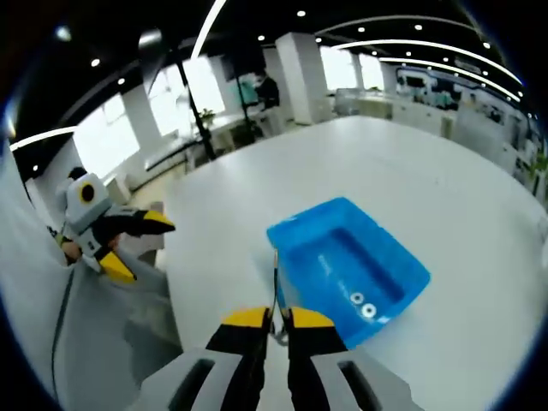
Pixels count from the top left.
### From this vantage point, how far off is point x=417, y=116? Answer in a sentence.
Point x=417, y=116 lies at roughly 155.3 cm from the camera.

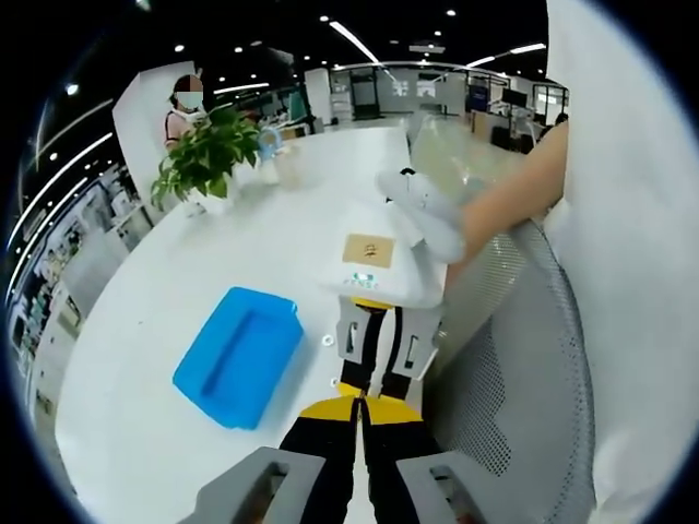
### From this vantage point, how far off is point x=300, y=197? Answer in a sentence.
Point x=300, y=197 lies at roughly 60.4 cm from the camera.

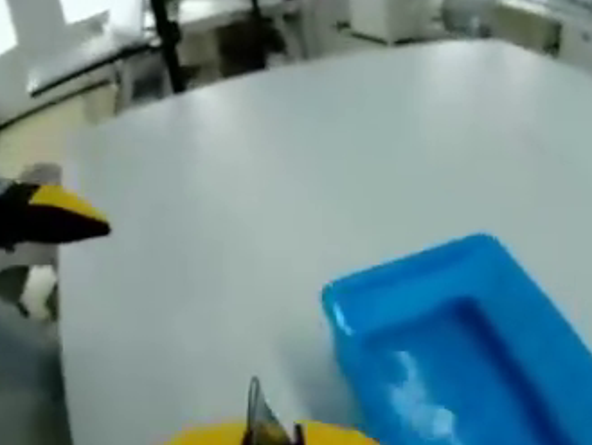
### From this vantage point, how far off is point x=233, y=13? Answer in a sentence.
Point x=233, y=13 lies at roughly 181.1 cm from the camera.

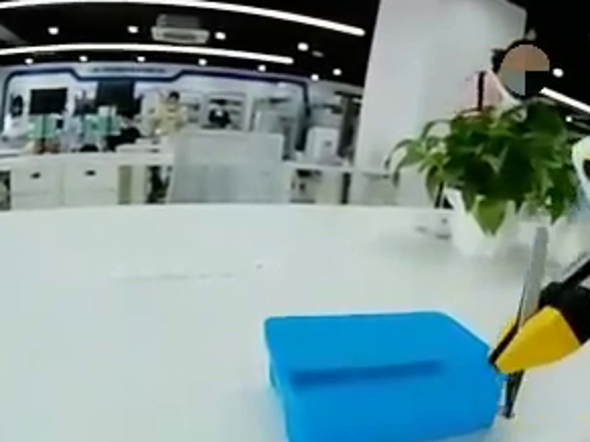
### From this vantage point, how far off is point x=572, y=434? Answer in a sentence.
Point x=572, y=434 lies at roughly 25.2 cm from the camera.

